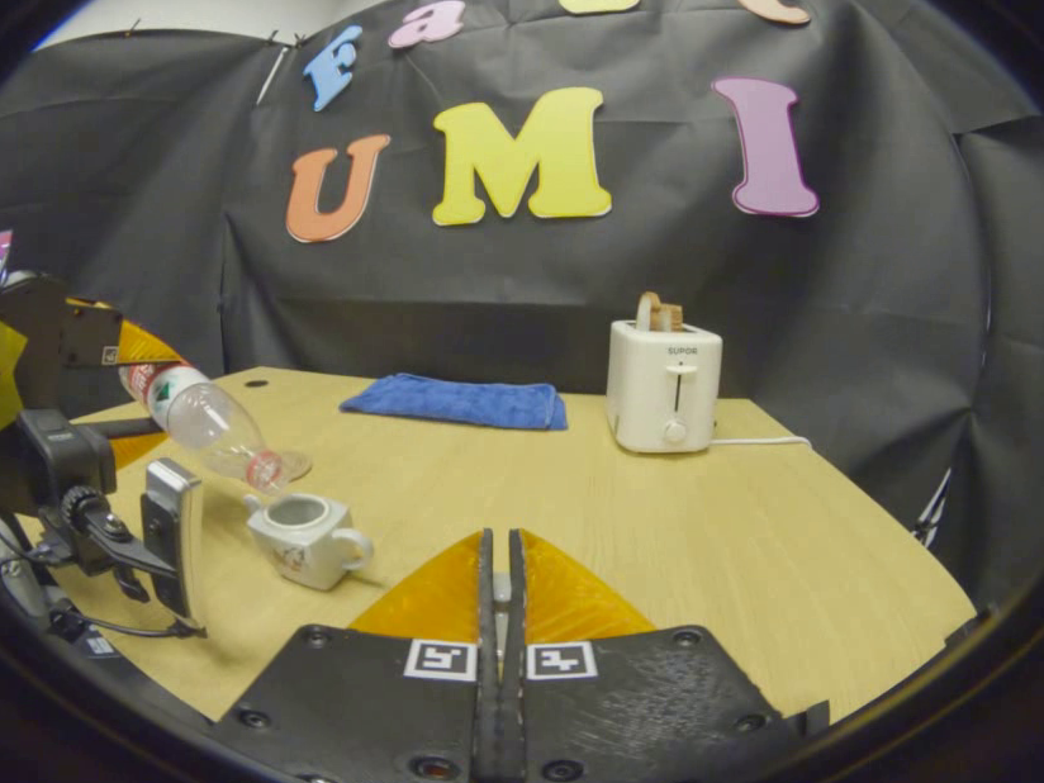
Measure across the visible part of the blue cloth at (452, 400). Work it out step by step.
Actual span ≈ 34.7 cm
Edges: (359, 394), (564, 409)
Span in pixels = √((564 - 359)² + (409 - 394)²) = 206 px
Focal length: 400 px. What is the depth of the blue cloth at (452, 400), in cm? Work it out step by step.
Depth = focal length · actual span / span in pixels = 400 · 34.7 / 206 = 67.4 cm
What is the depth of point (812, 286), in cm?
50.2
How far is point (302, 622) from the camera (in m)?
0.173
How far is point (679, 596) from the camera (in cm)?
20.9
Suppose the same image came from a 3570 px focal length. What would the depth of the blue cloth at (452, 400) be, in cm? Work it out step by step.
Depth = focal length · actual span / span in pixels = 3570 · 34.7 / 206 = 601.4 cm
